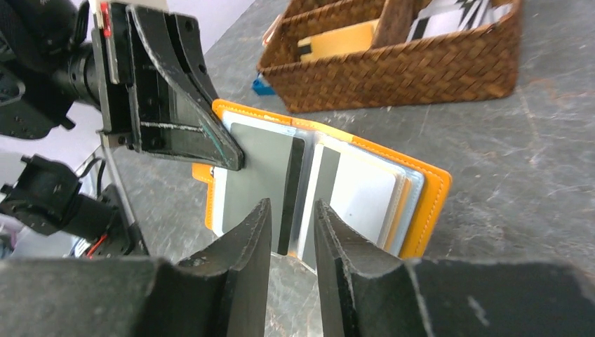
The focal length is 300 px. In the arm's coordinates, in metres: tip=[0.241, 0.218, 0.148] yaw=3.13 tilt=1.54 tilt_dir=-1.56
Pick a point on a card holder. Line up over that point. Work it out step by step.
Card holder: pixel (422, 189)
Spot straight below the gripper: (375, 280)
Offset right in the image ≈ 0.058 m
Offset up in the image ≈ 0.007 m
Image right, in the arm's axes = (cos(yaw), sin(yaw)) = (cos(3.13), sin(3.13)) = (-1.000, 0.012)
Image up, in the arm's axes = (-sin(yaw), cos(yaw)) = (-0.012, -1.000)
Move = offset right * image right + offset up * image up = 0.058 * (-1.000, 0.012) + 0.007 * (-0.012, -1.000) = (-0.058, -0.006) m
Goal = tip + move = (0.241, 0.218) + (-0.058, -0.006) = (0.183, 0.212) m
Distance to move = sqrt((-0.058)^2 + (-0.006)^2) = 0.058 m
Lined up before the move (within 0.02 m)? 0.058 >= 0.02, so no
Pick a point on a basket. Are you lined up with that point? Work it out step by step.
Basket: pixel (457, 67)
Spot straight below the gripper: (375, 280)
Offset right in the image ≈ 0.111 m
Offset up in the image ≈ 0.149 m
Image right, in the arm's axes = (cos(yaw), sin(yaw)) = (cos(3.13), sin(3.13)) = (-1.000, 0.012)
Image up, in the arm's axes = (-sin(yaw), cos(yaw)) = (-0.012, -1.000)
Move = offset right * image right + offset up * image up = 0.111 * (-1.000, 0.012) + 0.149 * (-0.012, -1.000) = (-0.113, -0.148) m
Goal = tip + move = (0.241, 0.218) + (-0.113, -0.148) = (0.128, 0.070) m
Distance to move = sqrt((-0.113)^2 + (-0.148)^2) = 0.186 m
Lined up (within 0.02 m)? 0.186 >= 0.02, so no
